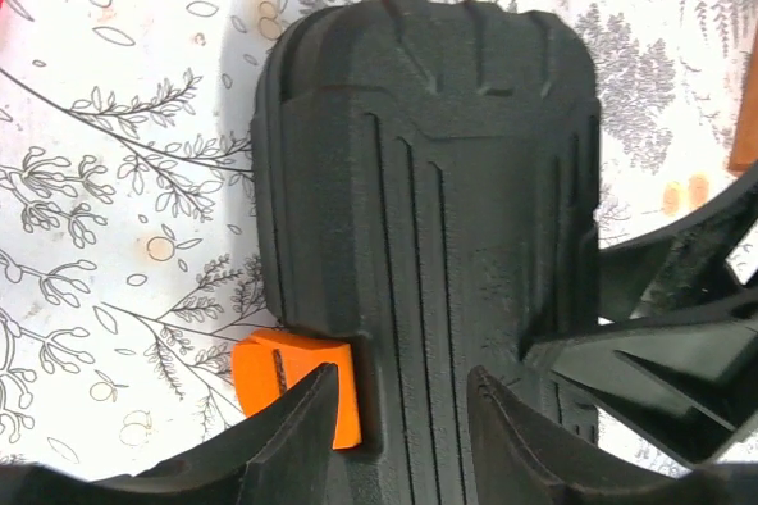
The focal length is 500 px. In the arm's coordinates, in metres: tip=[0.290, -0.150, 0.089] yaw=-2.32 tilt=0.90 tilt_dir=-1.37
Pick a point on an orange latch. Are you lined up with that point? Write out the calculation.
Orange latch: at (272, 359)
Spot straight below the gripper: (374, 363)
Offset right in the picture ≈ -0.023 m
Offset up in the picture ≈ -0.002 m
Picture right, in the arm's axes = (cos(yaw), sin(yaw)) = (cos(-2.32), sin(-2.32)) = (-0.681, -0.732)
Picture up, in the arm's axes = (-sin(yaw), cos(yaw)) = (0.732, -0.681)
Move = offset right * picture right + offset up * picture up = -0.023 * (-0.681, -0.732) + (-0.002) * (0.732, -0.681) = (0.014, 0.018) m
New position = tip + move = (0.290, -0.150) + (0.014, 0.018) = (0.304, -0.132) m
Length of the move = sqrt(0.014^2 + 0.018^2) = 0.023 m
Lined up (within 0.02 m)? 0.023 >= 0.02, so no
